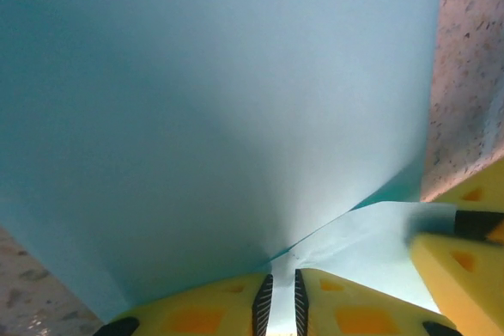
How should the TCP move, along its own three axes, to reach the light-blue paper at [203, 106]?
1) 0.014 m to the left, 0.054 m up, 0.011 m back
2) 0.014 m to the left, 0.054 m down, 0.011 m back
1
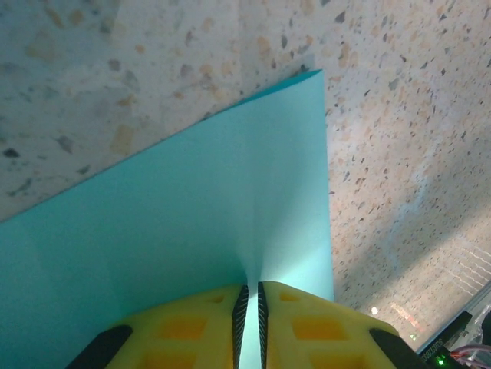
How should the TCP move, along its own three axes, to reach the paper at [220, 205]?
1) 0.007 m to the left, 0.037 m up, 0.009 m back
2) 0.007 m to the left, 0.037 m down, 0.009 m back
1
